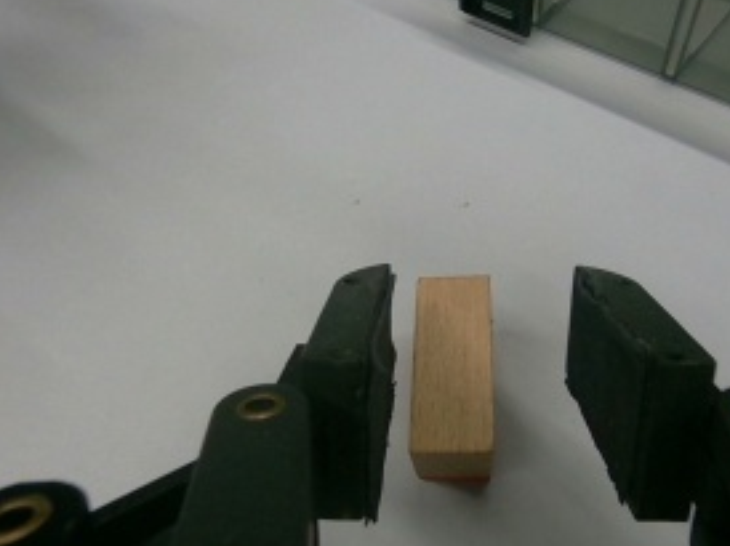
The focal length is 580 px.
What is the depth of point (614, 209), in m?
0.153
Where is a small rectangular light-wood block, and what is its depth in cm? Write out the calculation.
Location: (454, 371)
Endpoints: (414, 380), (494, 380)
Apparent size = 494 - 414 = 80 px
Real size ≈ 1.3 cm
Distance = focal length * real size / apparent size = 580 * 1.3 / 80 = 9.4 cm
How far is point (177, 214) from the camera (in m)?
0.166
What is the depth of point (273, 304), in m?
0.146
